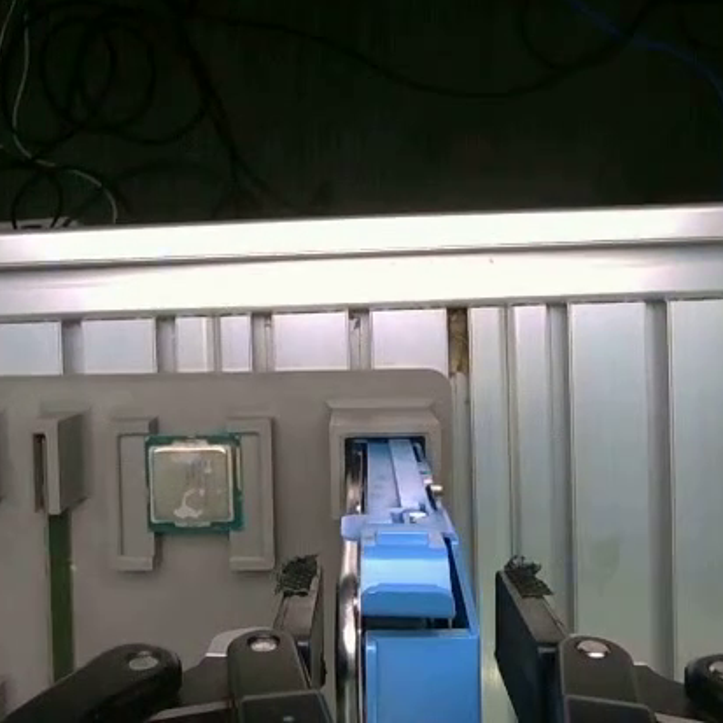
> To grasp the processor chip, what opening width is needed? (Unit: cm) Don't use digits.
Four centimetres.
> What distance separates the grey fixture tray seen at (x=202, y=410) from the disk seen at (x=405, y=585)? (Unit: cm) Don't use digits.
Sixteen centimetres.
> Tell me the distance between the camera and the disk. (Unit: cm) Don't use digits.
Twelve centimetres.
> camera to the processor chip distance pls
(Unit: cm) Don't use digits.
Twenty-six centimetres.
